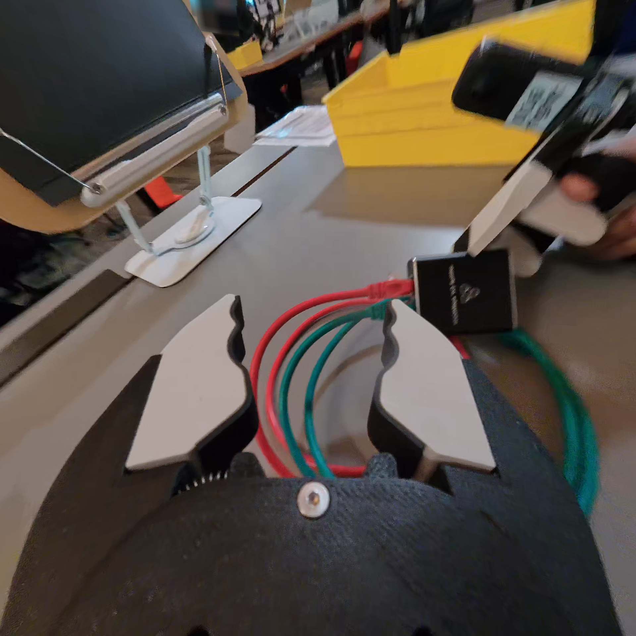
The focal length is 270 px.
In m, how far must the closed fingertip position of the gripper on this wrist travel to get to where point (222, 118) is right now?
0.353

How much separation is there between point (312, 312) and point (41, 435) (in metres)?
0.311

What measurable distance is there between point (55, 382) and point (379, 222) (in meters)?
0.446

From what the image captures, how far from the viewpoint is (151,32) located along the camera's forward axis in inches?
12.24

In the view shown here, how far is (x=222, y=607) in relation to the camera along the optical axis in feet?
0.126

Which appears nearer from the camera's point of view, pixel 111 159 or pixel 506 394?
pixel 506 394

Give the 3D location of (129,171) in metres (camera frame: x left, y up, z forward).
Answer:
(0.203, 0.157, 0.287)

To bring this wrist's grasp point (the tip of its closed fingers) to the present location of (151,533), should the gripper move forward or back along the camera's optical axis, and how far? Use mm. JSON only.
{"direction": "back", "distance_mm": 99}

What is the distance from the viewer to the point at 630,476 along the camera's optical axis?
138 mm

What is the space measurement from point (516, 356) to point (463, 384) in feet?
0.493

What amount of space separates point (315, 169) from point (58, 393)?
0.509m

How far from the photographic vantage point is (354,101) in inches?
14.52

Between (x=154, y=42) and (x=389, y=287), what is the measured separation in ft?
1.339

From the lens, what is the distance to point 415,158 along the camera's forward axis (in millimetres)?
393

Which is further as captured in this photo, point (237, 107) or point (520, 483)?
point (237, 107)

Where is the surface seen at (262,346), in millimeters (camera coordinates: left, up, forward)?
(52, -27, 247)

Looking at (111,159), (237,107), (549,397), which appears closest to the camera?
(549,397)

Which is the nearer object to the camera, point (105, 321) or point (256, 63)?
point (105, 321)

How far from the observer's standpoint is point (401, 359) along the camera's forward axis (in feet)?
0.287

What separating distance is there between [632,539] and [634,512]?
1.2 cm

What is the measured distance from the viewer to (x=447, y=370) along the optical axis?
0.083m

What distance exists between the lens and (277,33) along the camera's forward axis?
7.975ft

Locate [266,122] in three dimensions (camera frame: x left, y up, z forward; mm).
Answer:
(449, 1704, 2324)

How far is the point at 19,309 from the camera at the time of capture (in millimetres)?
1541

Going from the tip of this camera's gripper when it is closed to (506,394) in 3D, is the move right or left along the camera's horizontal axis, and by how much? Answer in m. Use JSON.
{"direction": "right", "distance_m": 0.127}

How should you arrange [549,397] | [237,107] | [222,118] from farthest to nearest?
[237,107] → [222,118] → [549,397]

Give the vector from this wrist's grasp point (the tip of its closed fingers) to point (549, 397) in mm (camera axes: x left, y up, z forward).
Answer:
(-149, -60, 26)
